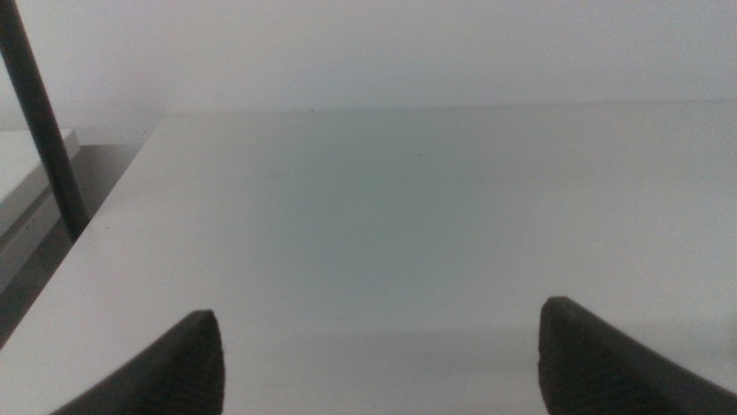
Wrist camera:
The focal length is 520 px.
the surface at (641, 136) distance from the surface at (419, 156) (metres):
0.248
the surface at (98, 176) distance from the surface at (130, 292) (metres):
0.370
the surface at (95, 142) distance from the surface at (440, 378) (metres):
0.549
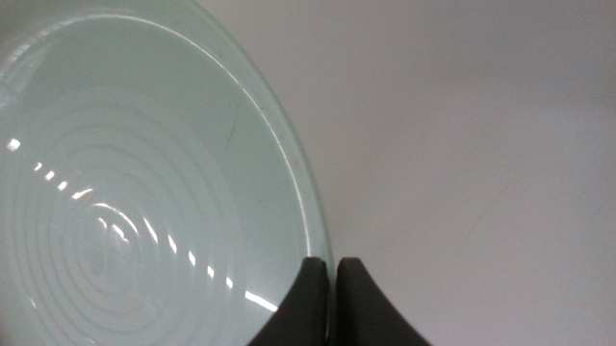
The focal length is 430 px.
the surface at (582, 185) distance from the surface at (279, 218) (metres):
0.154
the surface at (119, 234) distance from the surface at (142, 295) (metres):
0.023
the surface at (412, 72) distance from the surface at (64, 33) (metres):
0.158
